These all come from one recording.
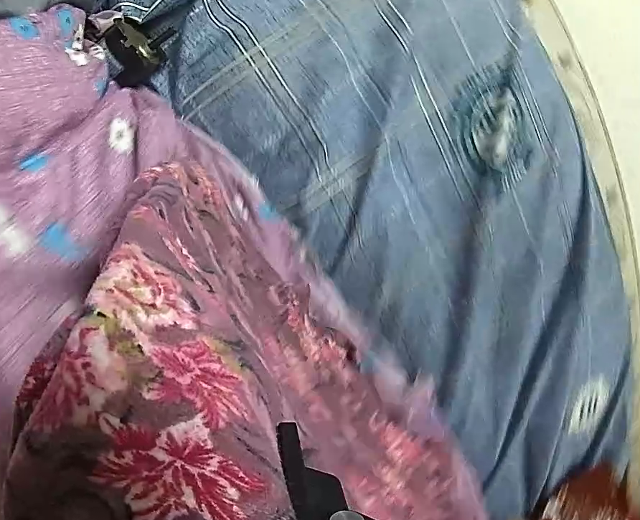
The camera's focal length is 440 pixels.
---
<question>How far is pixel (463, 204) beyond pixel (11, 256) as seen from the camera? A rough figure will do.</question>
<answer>22 cm</answer>
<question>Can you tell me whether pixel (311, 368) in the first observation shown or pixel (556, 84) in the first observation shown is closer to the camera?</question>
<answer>pixel (311, 368) in the first observation shown</answer>
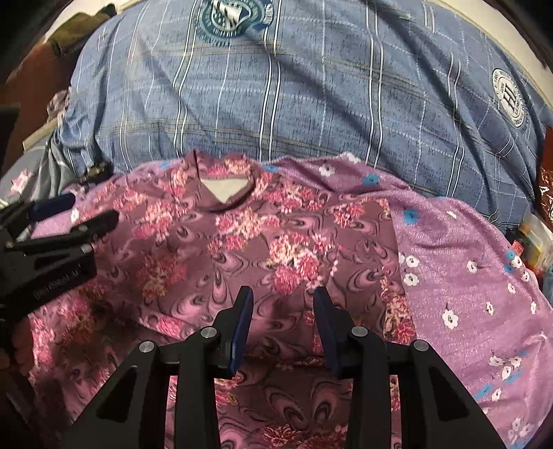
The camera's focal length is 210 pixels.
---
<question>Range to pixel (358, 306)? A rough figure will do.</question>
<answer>15 cm</answer>
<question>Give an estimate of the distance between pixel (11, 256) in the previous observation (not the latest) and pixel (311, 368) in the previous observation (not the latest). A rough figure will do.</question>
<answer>18 cm</answer>
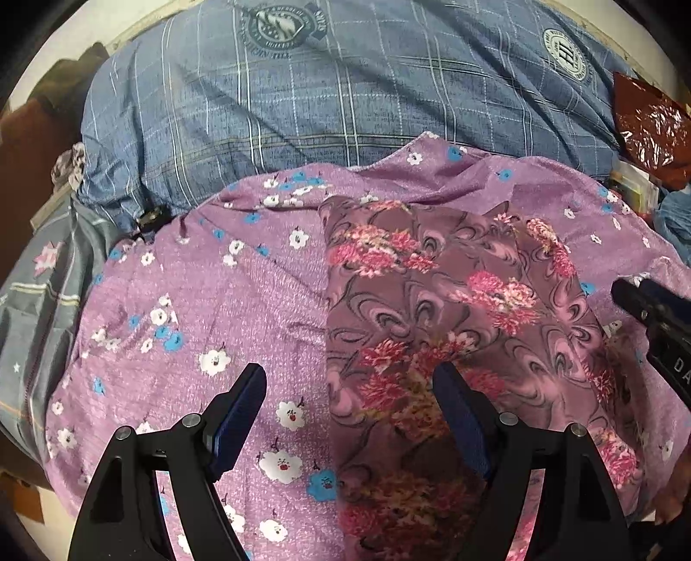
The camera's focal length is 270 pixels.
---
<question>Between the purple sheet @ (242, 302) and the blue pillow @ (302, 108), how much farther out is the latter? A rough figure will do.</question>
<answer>12 cm</answer>
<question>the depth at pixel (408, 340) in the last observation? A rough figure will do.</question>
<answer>16 cm</answer>
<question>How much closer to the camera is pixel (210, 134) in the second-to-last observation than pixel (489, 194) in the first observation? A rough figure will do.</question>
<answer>11 cm</answer>
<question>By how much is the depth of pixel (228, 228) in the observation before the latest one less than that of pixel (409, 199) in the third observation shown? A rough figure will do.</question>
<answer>10 cm</answer>
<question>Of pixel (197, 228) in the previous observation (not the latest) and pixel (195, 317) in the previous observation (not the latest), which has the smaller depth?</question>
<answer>pixel (195, 317) in the previous observation (not the latest)</answer>
